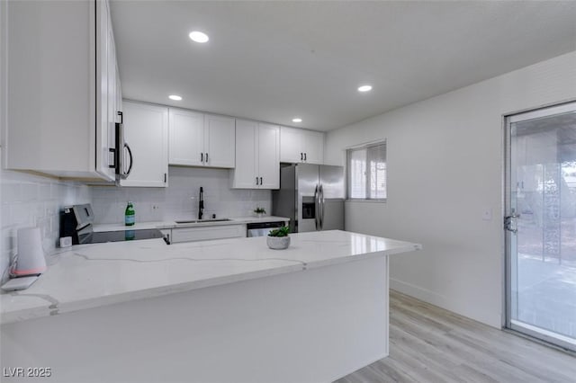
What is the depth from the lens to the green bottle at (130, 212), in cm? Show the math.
Edges: (129, 201), (129, 226)
True size across the line of sight ≈ 30.0 cm
Size in pixels = 226 - 201 = 25 px
Focal length ≈ 260 px
Distance from the camera = focal length * true size / size in pixels = 260 * 30.0 / 25 = 312.0 cm
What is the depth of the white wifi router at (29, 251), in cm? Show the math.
Edges: (30, 226), (30, 275)
True size across the line of sight ≈ 19.5 cm
Size in pixels = 275 - 226 = 49 px
Distance from the camera = focal length * true size / size in pixels = 260 * 19.5 / 49 = 103.5 cm
